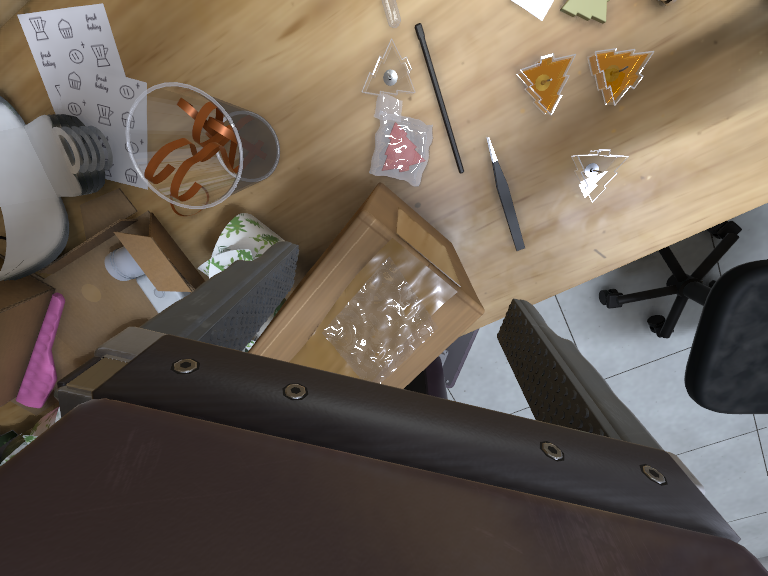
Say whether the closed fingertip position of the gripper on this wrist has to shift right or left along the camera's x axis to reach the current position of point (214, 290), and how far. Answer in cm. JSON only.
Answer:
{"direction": "left", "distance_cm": 6.4}

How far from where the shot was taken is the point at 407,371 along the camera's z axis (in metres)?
0.244

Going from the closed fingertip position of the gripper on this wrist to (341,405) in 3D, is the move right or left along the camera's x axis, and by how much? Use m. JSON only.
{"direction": "left", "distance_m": 0.017}

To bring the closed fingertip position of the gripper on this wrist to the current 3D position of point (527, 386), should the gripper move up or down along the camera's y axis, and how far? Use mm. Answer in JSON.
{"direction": "down", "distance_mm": 38}

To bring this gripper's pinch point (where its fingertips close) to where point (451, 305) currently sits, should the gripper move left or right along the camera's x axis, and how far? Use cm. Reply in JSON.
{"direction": "right", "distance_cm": 3.3}

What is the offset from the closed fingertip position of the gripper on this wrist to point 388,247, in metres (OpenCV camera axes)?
(-0.006, -0.026, 0.025)

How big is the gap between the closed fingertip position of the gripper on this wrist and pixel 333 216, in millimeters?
211

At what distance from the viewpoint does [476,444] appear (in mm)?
66

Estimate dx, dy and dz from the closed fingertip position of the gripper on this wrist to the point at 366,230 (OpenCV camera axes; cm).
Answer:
(-1.9, -3.6, 2.3)

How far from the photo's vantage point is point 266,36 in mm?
315

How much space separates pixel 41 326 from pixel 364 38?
49.1 centimetres

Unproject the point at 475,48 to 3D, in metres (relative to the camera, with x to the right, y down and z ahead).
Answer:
(0.079, -0.208, 0.311)

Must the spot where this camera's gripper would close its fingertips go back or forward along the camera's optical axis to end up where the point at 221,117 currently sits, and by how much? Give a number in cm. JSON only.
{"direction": "forward", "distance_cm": 8.0}

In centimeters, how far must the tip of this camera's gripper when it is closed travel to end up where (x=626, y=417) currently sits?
10.8

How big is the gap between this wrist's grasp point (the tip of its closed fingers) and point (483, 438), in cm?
12.1

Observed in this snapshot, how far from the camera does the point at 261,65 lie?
0.324m

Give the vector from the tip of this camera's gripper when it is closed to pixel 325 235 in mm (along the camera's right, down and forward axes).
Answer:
(-71, -58, 195)

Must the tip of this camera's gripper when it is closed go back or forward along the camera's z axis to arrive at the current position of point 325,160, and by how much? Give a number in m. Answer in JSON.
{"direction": "forward", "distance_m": 0.166}

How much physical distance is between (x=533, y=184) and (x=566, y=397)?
0.927ft

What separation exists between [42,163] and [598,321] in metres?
1.404
